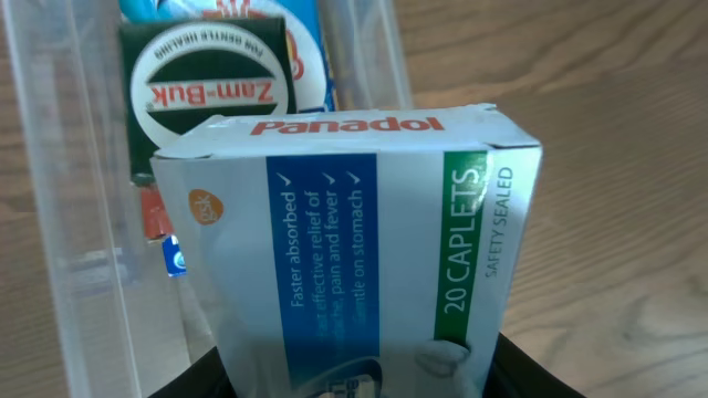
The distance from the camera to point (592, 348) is 0.28 m.
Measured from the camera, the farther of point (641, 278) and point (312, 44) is point (641, 278).
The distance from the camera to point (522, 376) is 0.06 m.
